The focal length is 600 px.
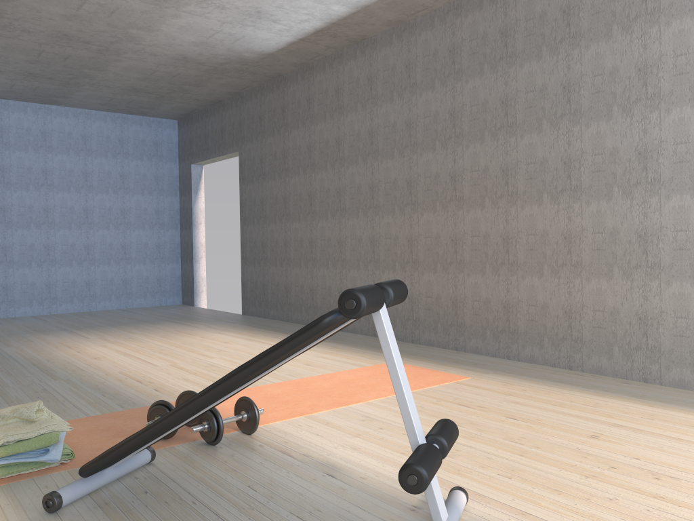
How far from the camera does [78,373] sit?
417 centimetres

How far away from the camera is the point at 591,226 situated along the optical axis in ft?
12.7

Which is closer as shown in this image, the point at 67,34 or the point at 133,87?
the point at 67,34

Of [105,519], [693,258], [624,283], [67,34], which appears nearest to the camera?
[105,519]

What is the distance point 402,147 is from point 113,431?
3.39m

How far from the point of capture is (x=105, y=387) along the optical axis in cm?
373

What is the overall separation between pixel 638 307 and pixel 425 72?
253 cm

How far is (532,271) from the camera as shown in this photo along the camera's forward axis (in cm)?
424

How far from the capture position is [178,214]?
9.05 meters

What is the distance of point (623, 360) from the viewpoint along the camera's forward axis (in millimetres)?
3741

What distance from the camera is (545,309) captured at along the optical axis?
4168mm

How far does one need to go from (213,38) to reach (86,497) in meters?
4.45

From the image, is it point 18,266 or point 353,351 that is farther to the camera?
point 18,266

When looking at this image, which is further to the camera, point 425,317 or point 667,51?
point 425,317

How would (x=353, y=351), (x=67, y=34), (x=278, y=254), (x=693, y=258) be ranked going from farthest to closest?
(x=278, y=254) → (x=67, y=34) → (x=353, y=351) → (x=693, y=258)

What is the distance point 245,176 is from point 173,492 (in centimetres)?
568

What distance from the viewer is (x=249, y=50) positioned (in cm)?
585

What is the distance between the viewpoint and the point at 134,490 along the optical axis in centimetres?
214

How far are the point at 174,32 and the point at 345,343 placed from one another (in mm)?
3138

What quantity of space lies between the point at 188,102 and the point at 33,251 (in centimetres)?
280

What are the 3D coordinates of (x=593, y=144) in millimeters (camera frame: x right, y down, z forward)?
(1581, -742, 3857)

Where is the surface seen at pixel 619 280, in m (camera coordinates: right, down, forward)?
(1.70, 0.12, 3.74)

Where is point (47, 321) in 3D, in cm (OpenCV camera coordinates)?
(-356, 73, 715)
